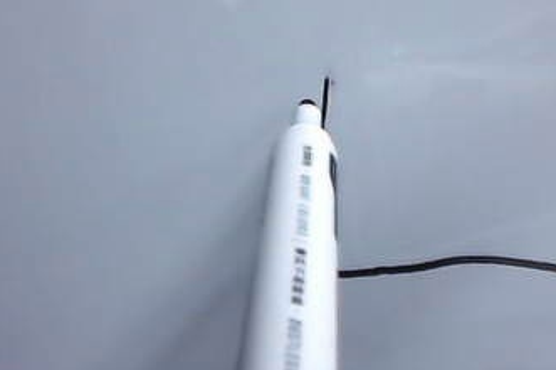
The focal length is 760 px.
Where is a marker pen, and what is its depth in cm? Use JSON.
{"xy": [299, 311], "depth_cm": 11.0}
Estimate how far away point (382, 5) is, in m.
0.177
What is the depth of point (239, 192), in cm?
20.7
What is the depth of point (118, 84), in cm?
20.6
